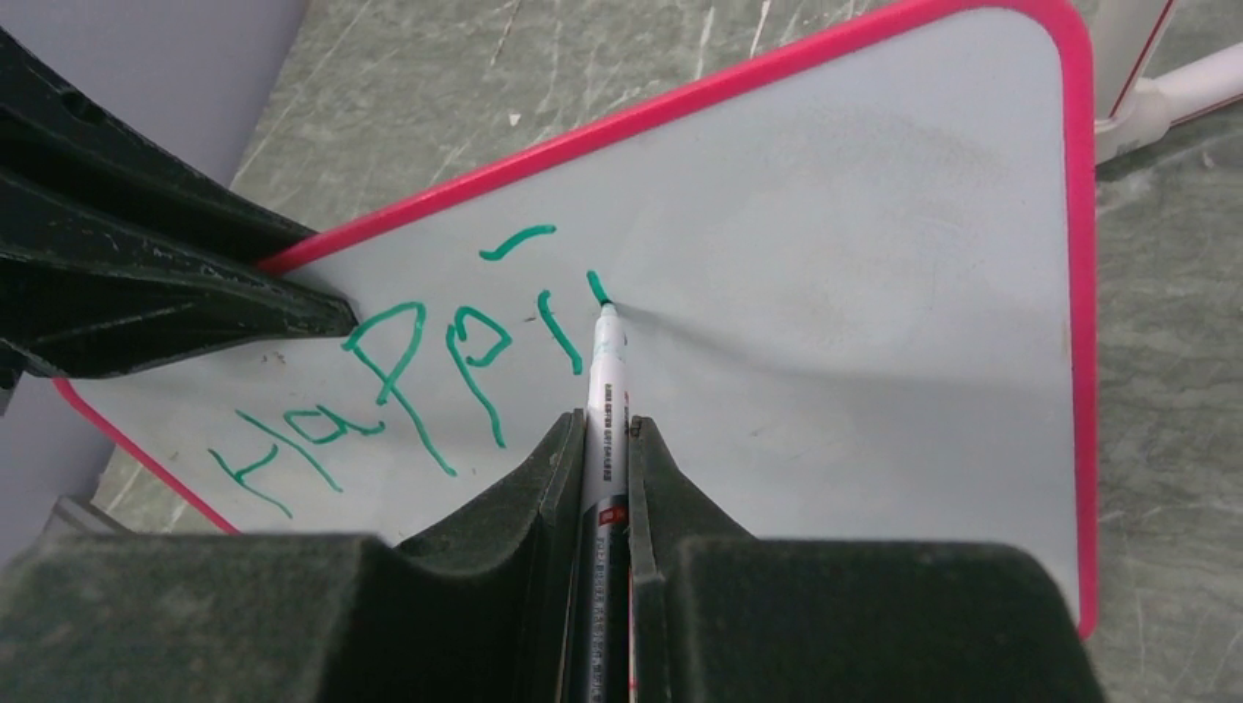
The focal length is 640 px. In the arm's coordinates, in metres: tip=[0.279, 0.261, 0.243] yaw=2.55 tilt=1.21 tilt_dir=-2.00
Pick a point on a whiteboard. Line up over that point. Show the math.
Whiteboard: at (821, 213)
Going straight down, the gripper lands at: (608, 428)
Offset right in the picture ≈ 0.052 m
Offset up in the picture ≈ 0.054 m
Picture right, in the arm's axes = (cos(yaw), sin(yaw)) = (cos(2.55), sin(2.55)) = (-0.830, 0.558)
Picture up, in the arm's axes = (-sin(yaw), cos(yaw)) = (-0.558, -0.830)
Move = offset right × picture right + offset up × picture up = 0.052 × (-0.830, 0.558) + 0.054 × (-0.558, -0.830) = (-0.073, -0.016) m
New position = tip + move = (0.279, 0.261) + (-0.073, -0.016) = (0.206, 0.245) m
Distance to move = √((-0.073)² + (-0.016)²) = 0.075 m
Lined up before the move (within 0.02 m)? 0.075 ≥ 0.02, so no
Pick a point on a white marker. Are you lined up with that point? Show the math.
White marker: at (597, 658)
Going straight down, the gripper lands at: (608, 428)
Offset right in the picture ≈ 0.022 m
Offset up in the picture ≈ -0.042 m
Picture right, in the arm's axes = (cos(yaw), sin(yaw)) = (cos(2.55), sin(2.55)) = (-0.830, 0.558)
Picture up, in the arm's axes = (-sin(yaw), cos(yaw)) = (-0.558, -0.830)
Move = offset right × picture right + offset up × picture up = 0.022 × (-0.830, 0.558) + (-0.042) × (-0.558, -0.830) = (0.005, 0.047) m
New position = tip + move = (0.279, 0.261) + (0.005, 0.047) = (0.284, 0.308) m
Distance to move = √(0.005² + 0.047²) = 0.047 m
Lined up (within 0.02 m)? 0.047 ≥ 0.02, so no
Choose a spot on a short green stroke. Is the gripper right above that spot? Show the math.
Short green stroke: at (537, 230)
Going straight down, the gripper lands at: (608, 428)
Offset right in the picture ≈ -0.022 m
Offset up in the picture ≈ 0.056 m
Picture right, in the arm's axes = (cos(yaw), sin(yaw)) = (cos(2.55), sin(2.55)) = (-0.830, 0.558)
Picture up, in the arm's axes = (-sin(yaw), cos(yaw)) = (-0.558, -0.830)
Move = offset right × picture right + offset up × picture up = -0.022 × (-0.830, 0.558) + 0.056 × (-0.558, -0.830) = (-0.013, -0.059) m
New position = tip + move = (0.279, 0.261) + (-0.013, -0.059) = (0.266, 0.202) m
Distance to move = √((-0.013)² + (-0.059)²) = 0.060 m
Lined up (within 0.02 m)? 0.060 ≥ 0.02, so no
